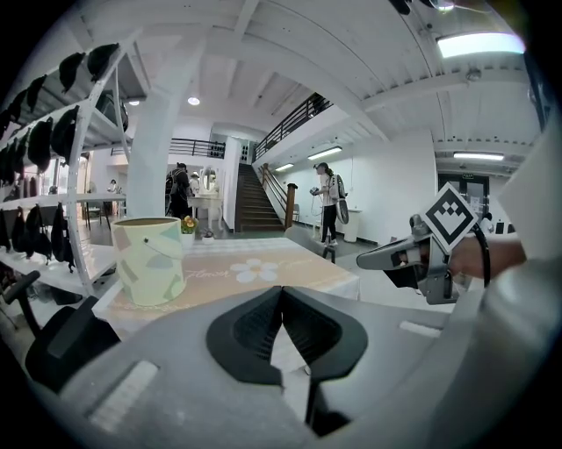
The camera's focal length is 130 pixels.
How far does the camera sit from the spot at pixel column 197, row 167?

4.87 m

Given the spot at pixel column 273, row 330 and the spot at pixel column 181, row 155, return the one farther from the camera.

the spot at pixel column 181, row 155

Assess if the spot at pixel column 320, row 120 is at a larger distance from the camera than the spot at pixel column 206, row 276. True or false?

true

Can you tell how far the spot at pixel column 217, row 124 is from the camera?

4.78 m

